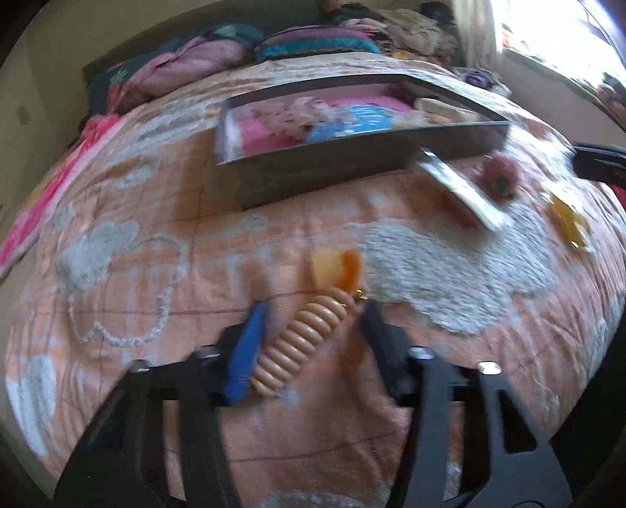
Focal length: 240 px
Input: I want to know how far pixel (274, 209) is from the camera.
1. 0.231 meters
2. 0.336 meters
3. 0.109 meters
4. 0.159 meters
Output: 4.
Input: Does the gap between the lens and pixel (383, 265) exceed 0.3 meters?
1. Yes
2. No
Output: 2.
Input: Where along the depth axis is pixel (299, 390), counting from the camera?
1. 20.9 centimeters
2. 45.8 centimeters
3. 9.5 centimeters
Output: 3.
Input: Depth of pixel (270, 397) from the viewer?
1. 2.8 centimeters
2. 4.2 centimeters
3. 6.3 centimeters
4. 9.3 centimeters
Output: 4.
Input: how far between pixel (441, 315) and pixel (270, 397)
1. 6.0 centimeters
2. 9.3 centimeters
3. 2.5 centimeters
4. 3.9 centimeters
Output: 2.
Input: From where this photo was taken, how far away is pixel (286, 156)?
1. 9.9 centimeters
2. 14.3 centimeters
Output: 2.
